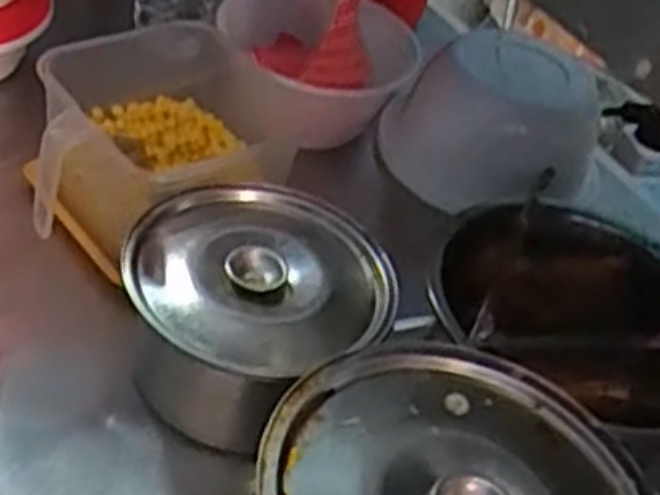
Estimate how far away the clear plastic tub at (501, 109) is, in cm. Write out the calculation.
Edge pixels: (377, 124), (600, 124)
Real size: about 17.7 cm
Apparent size = 600 - 377 = 223 px
Focal length: about 1010 px
Distance = focal length * real size / apparent size = 1010 * 17.7 / 223 = 80.2 cm
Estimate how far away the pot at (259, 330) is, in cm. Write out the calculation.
Edge pixels: (123, 288), (400, 288)
Real size: about 16.5 cm
Apparent size = 400 - 123 = 277 px
Distance = focal length * real size / apparent size = 1010 * 16.5 / 277 = 60.2 cm
